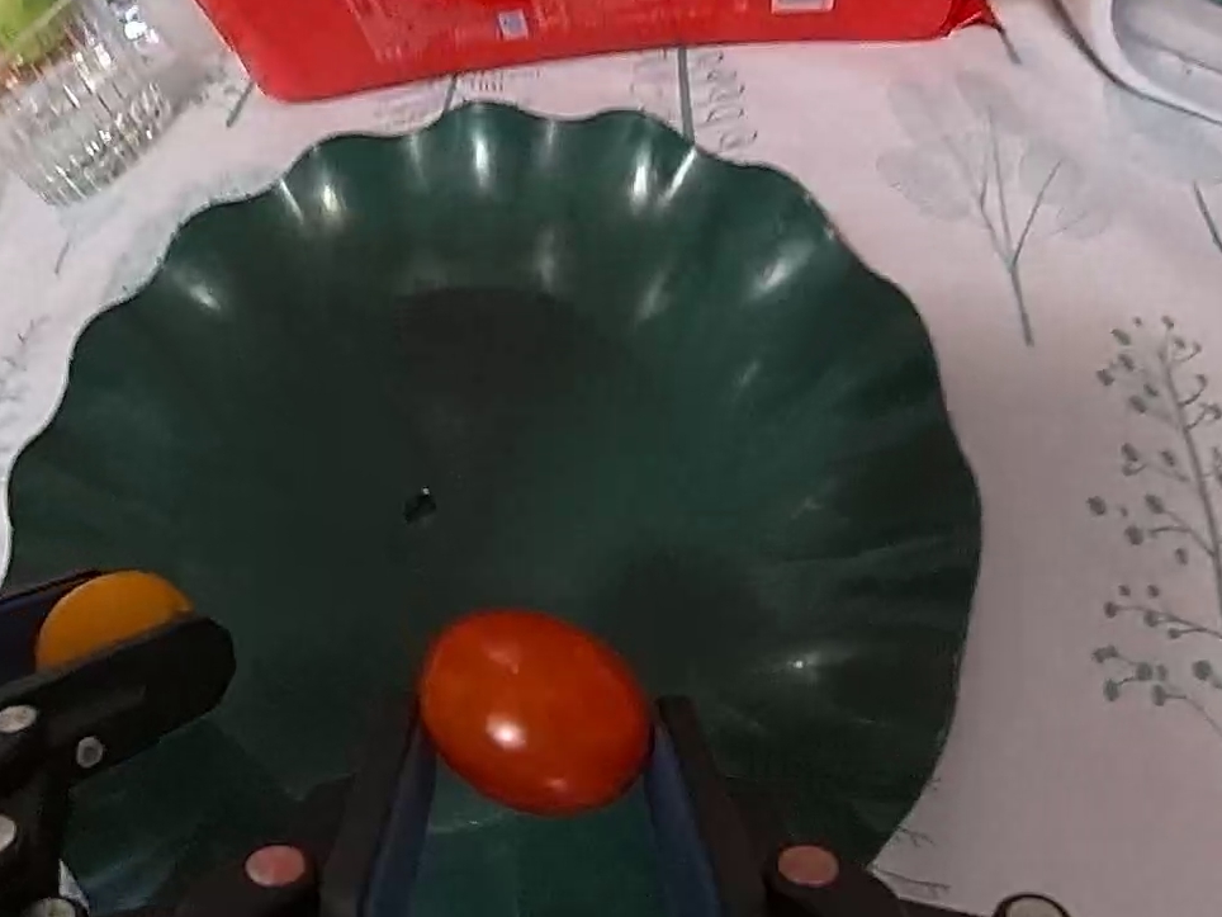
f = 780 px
Distance from the dark green scalloped plate at pixel 595,373 to the small red tomato at pixel 531,705? A rough figure will do. Answer in a sentence. The real-world distance between the small red tomato at pixel 531,705 and the dark green scalloped plate at pixel 595,373 is approximately 10 cm.
Tell me if the small red tomato at pixel 531,705 is wider than 2 cm. Reply YES or NO. YES.
Please tell me whether the dark green scalloped plate at pixel 595,373 or the small red tomato at pixel 531,705 is farther from the camera. Answer in a sentence. Between the dark green scalloped plate at pixel 595,373 and the small red tomato at pixel 531,705, the more distant from the lens is the dark green scalloped plate.
